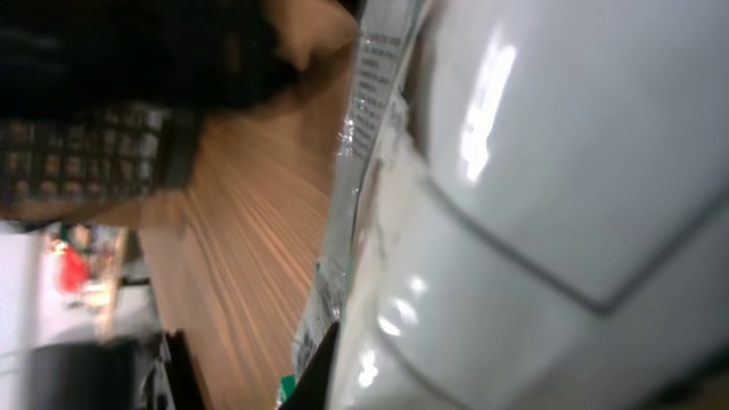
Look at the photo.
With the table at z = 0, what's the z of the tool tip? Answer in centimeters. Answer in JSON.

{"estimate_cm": 6.2}

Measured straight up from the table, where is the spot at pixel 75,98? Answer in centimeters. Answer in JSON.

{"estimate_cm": 12.3}

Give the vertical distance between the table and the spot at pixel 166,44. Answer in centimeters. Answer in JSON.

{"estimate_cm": 9.9}

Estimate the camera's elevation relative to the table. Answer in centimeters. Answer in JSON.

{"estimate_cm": 12.4}

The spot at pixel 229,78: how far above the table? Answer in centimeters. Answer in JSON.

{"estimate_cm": 8.0}

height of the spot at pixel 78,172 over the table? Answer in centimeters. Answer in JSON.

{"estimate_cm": 11.5}

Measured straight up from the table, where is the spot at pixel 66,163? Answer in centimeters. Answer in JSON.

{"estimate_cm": 12.4}

